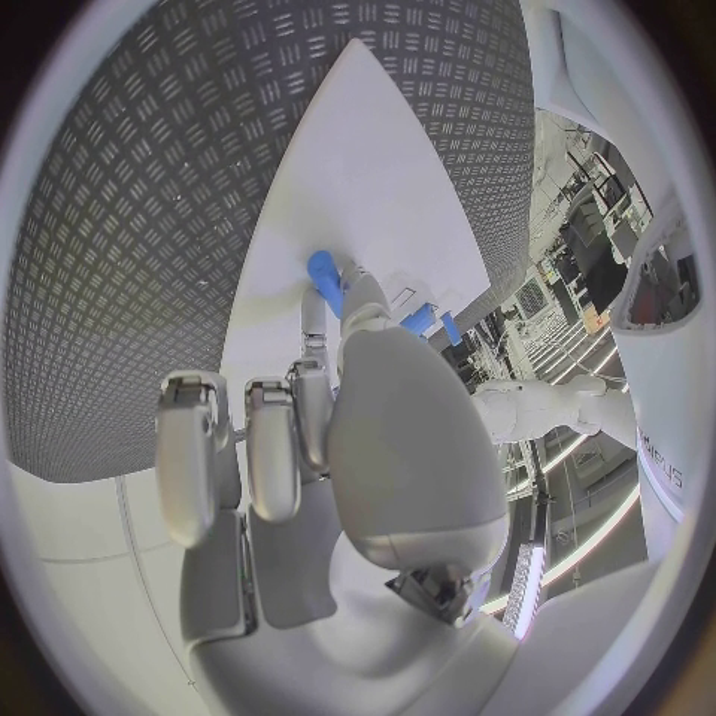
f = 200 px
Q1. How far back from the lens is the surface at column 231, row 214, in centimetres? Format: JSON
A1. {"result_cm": 7.0}

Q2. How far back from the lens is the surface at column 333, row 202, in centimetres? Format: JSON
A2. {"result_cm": 8.6}

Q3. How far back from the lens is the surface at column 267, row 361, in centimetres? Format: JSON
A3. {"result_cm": 17.9}

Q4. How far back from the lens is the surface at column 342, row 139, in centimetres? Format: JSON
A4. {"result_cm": 6.3}

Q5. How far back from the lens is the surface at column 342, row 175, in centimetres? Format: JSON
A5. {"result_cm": 7.7}

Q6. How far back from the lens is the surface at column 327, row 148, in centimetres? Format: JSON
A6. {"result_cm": 6.4}

